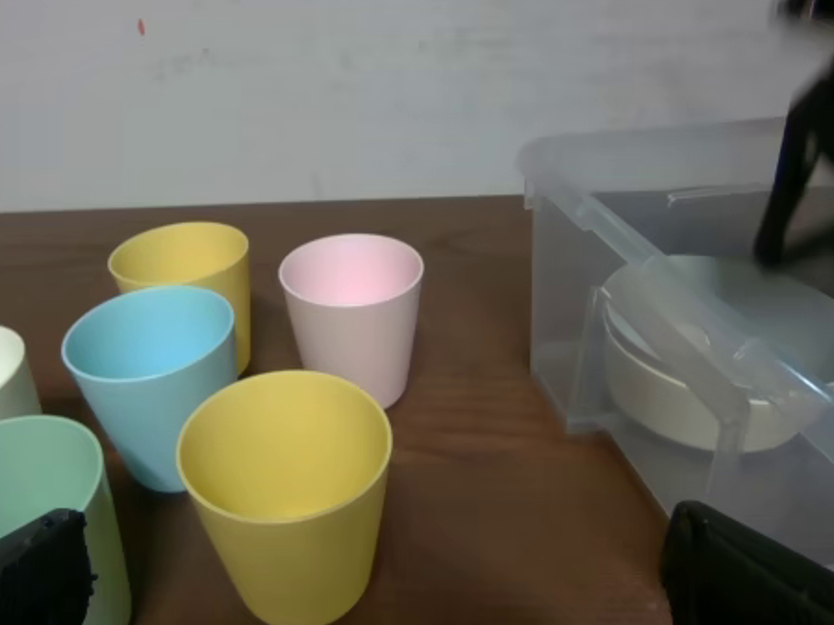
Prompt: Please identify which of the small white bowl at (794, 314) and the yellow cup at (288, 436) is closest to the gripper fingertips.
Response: the yellow cup

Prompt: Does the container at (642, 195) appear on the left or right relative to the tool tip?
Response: right

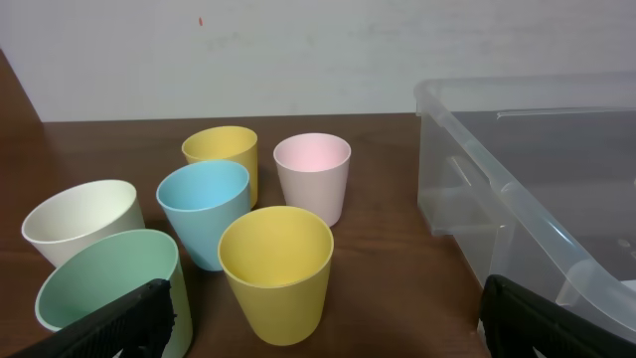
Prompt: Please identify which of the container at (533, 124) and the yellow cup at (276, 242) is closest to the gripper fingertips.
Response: the yellow cup

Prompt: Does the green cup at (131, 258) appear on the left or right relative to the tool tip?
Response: left

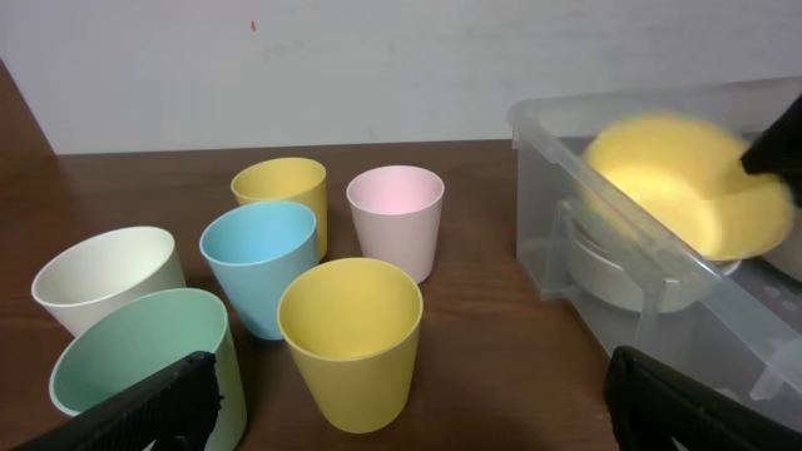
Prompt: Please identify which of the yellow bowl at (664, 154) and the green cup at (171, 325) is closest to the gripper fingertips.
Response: the green cup

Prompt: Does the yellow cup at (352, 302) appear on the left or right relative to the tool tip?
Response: left

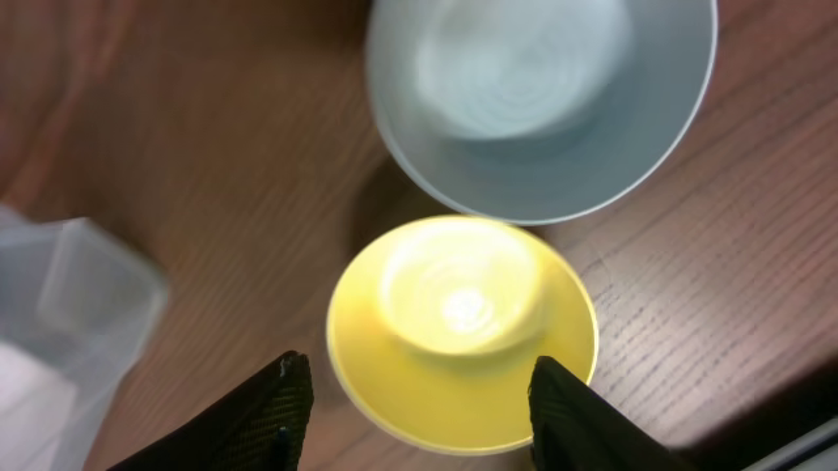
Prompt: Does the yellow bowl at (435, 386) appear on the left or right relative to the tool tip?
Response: right

